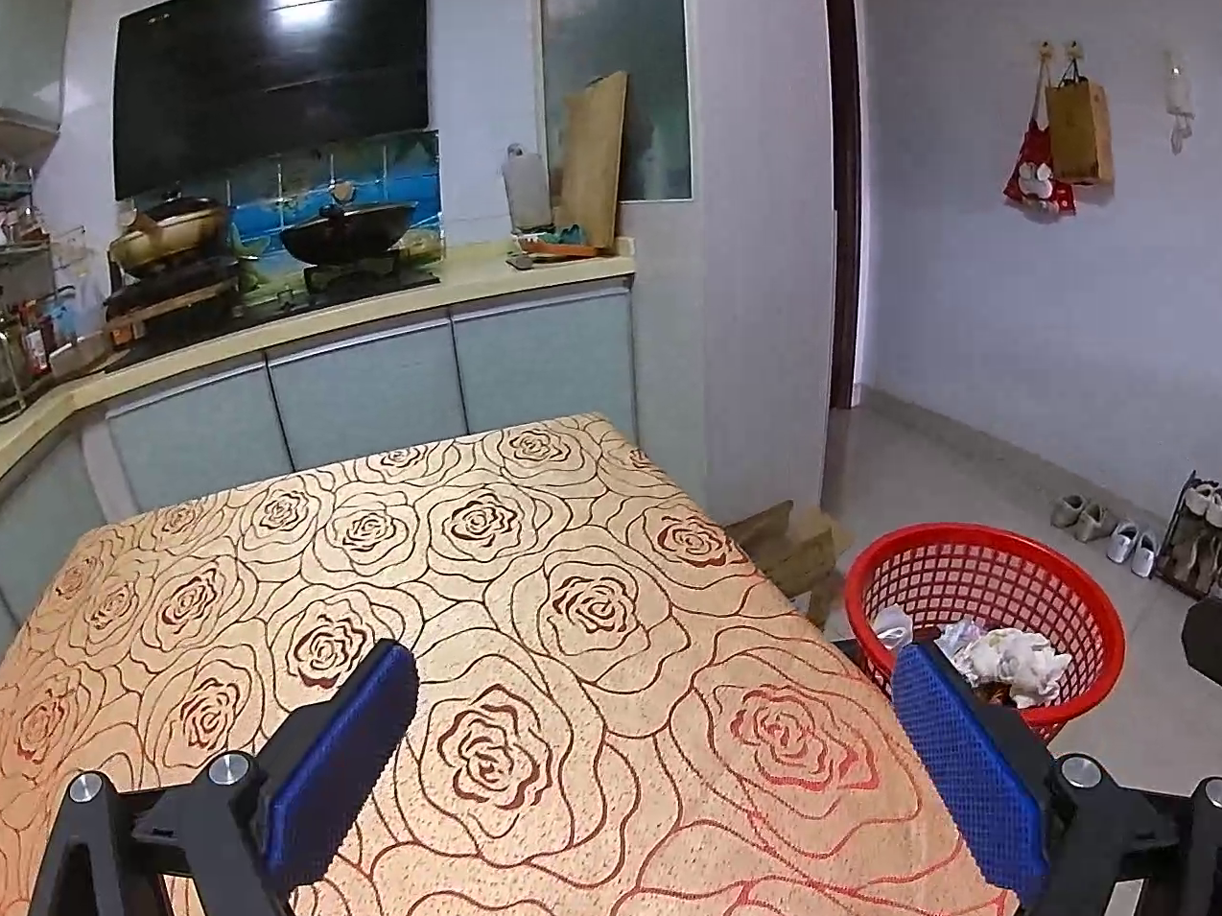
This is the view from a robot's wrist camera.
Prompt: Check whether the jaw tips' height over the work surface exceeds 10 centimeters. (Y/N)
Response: Y

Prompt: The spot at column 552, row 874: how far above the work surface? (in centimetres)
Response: Its height is 0.0 centimeters.

